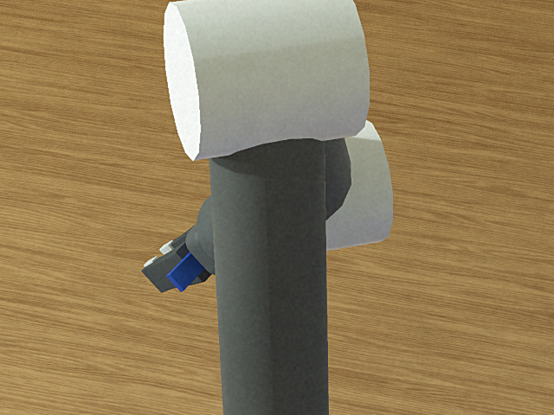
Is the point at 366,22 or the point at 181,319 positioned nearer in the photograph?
the point at 181,319

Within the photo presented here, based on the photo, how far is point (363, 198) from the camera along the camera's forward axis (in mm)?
924

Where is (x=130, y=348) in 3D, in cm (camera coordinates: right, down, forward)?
(-21.3, 20.5, 224.3)

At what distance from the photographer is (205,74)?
28.34 inches

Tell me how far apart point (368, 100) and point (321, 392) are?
0.180 meters

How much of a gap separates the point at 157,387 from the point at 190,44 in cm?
150.8

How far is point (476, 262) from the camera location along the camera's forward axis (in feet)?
7.906

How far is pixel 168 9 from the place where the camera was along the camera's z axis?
75.9 cm

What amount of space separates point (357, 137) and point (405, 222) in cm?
155.2

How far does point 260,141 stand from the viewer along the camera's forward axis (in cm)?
74.7

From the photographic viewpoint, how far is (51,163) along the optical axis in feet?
8.420

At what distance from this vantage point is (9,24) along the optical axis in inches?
113.37

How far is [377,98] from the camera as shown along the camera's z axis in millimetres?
2734

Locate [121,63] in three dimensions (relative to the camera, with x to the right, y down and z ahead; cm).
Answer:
(-28.1, -26.0, 279.4)

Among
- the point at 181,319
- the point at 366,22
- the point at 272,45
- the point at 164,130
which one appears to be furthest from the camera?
the point at 366,22

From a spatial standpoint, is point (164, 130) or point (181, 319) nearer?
point (181, 319)

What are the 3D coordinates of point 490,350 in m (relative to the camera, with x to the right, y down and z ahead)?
(0.312, 0.210, 2.263)

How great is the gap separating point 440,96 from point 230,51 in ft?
6.726

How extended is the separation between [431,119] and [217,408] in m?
0.771

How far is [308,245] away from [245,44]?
11.8 centimetres

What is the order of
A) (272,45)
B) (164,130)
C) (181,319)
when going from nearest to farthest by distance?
1. (272,45)
2. (181,319)
3. (164,130)

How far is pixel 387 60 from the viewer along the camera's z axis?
9.269ft
